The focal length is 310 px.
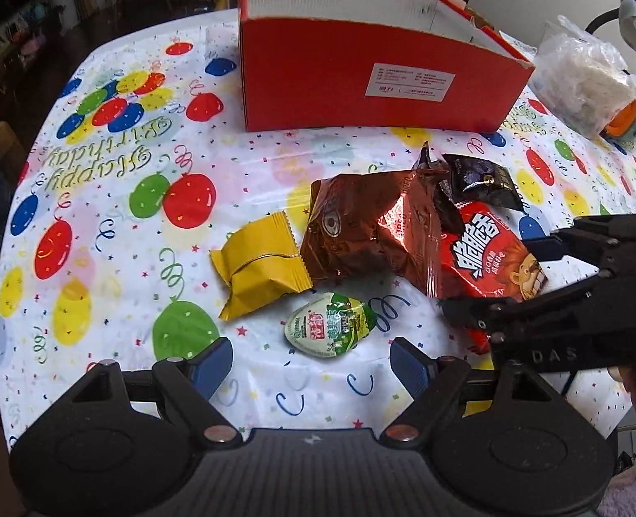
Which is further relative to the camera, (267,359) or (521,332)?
(267,359)

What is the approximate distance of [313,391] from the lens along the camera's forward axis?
16.4 cm

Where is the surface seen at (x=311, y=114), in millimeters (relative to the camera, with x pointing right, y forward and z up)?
(-5, 248, 124)

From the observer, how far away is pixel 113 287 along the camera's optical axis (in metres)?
0.18

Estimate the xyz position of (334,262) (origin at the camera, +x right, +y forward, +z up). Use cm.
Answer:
(0.9, 17.0, -0.2)

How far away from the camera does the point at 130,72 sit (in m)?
0.30

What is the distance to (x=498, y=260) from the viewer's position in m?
0.19

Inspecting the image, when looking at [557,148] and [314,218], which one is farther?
[557,148]

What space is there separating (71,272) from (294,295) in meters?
0.17

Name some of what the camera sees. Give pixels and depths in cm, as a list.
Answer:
- green-and-white egg-shaped snack (330, 328): 16.8 cm
- balloon-print birthday cloth (108, 224): 19.7 cm
- brown foil Oreo bag (365, 237): 15.5 cm
- yellow packet (261, 268): 16.5 cm

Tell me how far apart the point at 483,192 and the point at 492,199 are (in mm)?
15

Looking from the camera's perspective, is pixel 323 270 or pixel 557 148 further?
pixel 557 148

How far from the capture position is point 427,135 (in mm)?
279

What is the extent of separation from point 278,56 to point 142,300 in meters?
0.19

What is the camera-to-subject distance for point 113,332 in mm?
163

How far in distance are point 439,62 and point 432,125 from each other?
8.2cm

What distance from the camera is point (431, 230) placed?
0.525 feet

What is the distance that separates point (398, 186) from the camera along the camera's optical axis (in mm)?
157
